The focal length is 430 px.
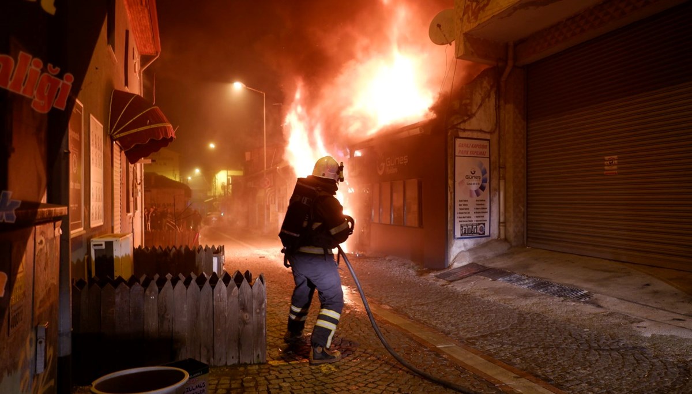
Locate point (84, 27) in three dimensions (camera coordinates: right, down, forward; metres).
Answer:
(-3.52, -2.27, 5.76)

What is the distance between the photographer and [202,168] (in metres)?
76.1

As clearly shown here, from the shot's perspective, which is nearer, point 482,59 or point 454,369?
point 454,369

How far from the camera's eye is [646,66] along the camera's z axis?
307 inches

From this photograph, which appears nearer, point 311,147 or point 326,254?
point 326,254

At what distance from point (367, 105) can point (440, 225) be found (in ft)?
24.2

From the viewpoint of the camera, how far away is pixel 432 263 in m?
10.6

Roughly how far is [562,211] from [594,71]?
3.01 meters

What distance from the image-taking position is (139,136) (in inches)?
295

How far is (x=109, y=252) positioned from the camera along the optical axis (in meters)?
6.08

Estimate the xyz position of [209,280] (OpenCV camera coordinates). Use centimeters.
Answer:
(-148, 91, 464)

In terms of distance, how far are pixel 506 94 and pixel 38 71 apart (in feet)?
32.9

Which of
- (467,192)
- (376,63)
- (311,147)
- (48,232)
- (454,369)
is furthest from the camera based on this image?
(311,147)

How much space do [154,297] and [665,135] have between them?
8472mm

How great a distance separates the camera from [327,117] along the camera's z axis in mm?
20094

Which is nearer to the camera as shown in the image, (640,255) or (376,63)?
(640,255)

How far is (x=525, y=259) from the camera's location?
9.56 metres

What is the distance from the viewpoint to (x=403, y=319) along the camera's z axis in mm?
6547

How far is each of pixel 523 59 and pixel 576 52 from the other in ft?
4.24

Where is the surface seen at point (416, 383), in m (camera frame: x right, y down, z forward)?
(0.69, 1.83, 4.19)

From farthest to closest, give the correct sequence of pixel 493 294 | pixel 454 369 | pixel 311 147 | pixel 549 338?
1. pixel 311 147
2. pixel 493 294
3. pixel 549 338
4. pixel 454 369

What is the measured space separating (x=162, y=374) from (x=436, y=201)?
8299 millimetres

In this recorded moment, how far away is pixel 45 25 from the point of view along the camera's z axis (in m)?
3.05
